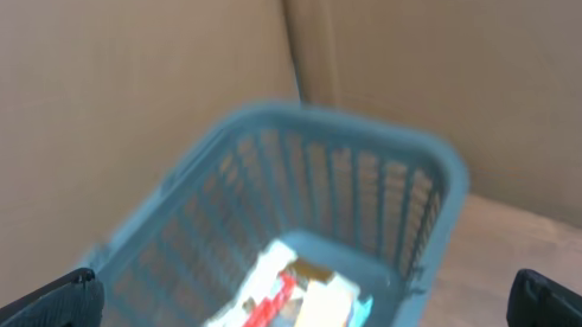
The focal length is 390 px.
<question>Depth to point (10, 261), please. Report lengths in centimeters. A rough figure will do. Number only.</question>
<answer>44</answer>
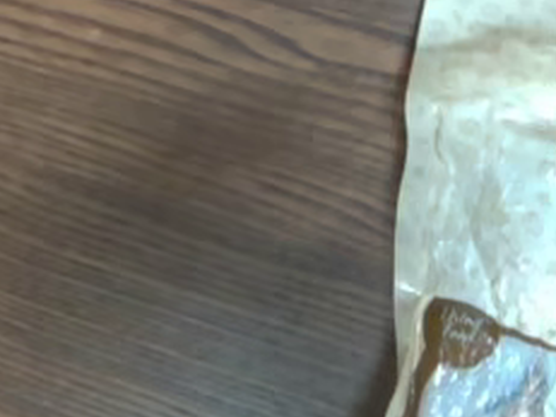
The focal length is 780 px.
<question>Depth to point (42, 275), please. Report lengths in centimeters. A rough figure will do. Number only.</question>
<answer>27</answer>
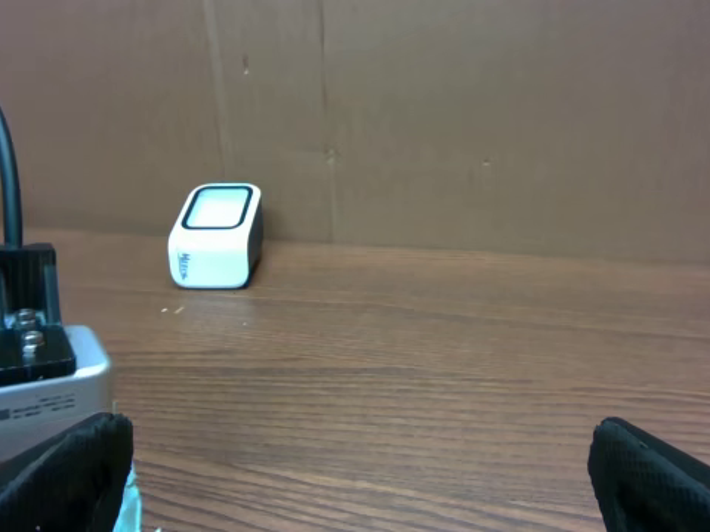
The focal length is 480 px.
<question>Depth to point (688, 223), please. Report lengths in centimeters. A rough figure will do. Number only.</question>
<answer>54</answer>
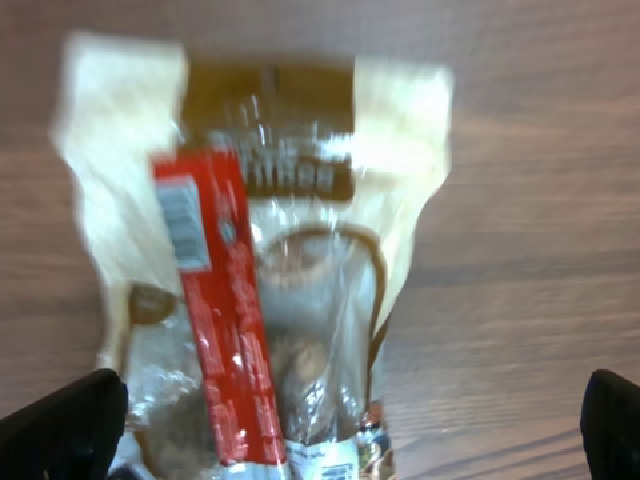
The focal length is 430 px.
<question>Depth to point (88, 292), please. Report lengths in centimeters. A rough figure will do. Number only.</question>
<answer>21</answer>
